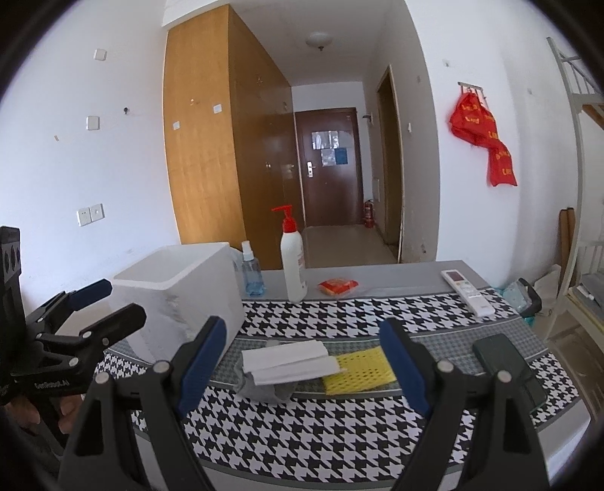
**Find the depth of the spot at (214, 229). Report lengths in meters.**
1.516 meters

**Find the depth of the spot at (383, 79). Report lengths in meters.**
1.689 meters

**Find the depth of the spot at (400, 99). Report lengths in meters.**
1.451 meters

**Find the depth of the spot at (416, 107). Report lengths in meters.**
1.185 meters

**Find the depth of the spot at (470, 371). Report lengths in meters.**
0.228 meters

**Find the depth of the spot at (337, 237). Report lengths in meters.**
3.195 meters

